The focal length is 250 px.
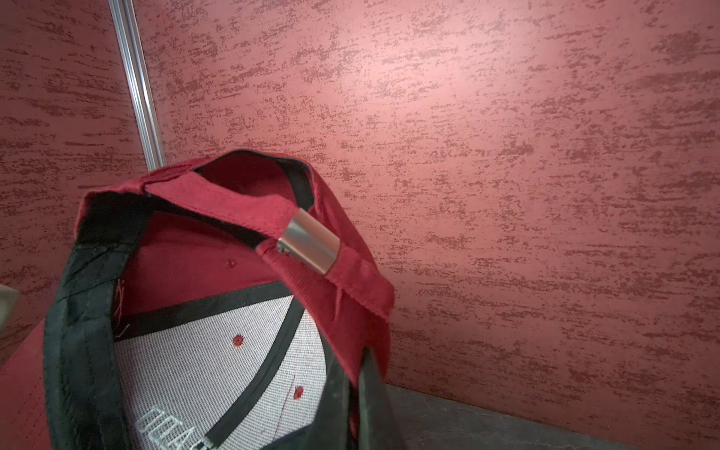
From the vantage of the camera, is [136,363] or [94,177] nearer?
[136,363]

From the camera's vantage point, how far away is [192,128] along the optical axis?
0.624m

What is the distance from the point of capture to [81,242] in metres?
0.147

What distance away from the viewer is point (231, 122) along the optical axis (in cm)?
57.0

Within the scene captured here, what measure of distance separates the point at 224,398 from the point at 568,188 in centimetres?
46.8

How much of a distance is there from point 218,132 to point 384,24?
16.64 inches

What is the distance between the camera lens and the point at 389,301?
0.099 m

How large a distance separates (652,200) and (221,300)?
52.7 cm

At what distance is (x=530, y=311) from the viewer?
422mm

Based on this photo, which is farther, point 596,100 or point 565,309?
point 565,309

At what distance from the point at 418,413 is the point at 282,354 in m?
0.441

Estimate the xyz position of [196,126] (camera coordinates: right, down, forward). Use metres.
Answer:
(-0.388, -0.212, 0.617)

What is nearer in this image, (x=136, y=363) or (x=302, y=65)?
(x=136, y=363)

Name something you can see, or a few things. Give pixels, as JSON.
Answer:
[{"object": "silver buckle", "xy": [309, 241]}]

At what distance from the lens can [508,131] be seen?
14.84 inches

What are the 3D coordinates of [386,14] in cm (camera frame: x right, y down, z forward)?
(4.9, -30.3, 40.0)

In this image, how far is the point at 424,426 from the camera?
1.538ft

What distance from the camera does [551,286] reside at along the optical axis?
40.3 centimetres
